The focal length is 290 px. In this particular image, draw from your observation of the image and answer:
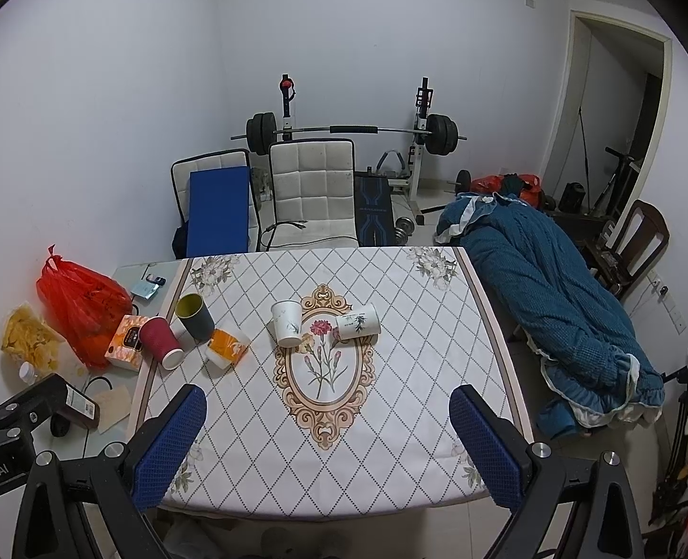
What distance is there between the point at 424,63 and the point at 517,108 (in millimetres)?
1022

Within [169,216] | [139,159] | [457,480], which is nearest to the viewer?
[457,480]

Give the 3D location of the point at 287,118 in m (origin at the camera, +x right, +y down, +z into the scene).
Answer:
(-0.403, -1.221, 1.938)

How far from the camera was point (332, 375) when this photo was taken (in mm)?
601

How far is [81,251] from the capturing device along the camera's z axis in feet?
2.121

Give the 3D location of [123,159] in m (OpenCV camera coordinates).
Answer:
(-0.850, -0.495, 0.832)

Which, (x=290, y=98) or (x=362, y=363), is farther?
(x=290, y=98)

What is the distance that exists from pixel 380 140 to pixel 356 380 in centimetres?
233.3

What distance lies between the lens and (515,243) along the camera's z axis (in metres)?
1.569

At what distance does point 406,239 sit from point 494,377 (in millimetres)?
1562

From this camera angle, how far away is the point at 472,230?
177.9 centimetres

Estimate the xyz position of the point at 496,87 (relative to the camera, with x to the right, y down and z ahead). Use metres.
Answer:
(1.394, -1.758, 1.955)

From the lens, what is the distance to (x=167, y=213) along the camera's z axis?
4.045 feet

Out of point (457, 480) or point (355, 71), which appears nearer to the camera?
point (457, 480)

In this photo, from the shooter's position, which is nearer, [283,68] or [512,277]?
[512,277]

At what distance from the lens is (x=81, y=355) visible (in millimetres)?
521

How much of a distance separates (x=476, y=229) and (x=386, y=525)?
1.724 meters

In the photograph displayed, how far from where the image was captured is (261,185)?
8.004 ft

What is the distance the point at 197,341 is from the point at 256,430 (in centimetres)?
27.9

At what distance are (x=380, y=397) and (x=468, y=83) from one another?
262.2 centimetres

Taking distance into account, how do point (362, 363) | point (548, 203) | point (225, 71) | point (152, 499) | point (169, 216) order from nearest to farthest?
point (152, 499) < point (362, 363) < point (169, 216) < point (225, 71) < point (548, 203)

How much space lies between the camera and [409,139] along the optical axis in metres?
2.376

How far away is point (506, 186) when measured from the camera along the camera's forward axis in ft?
7.286
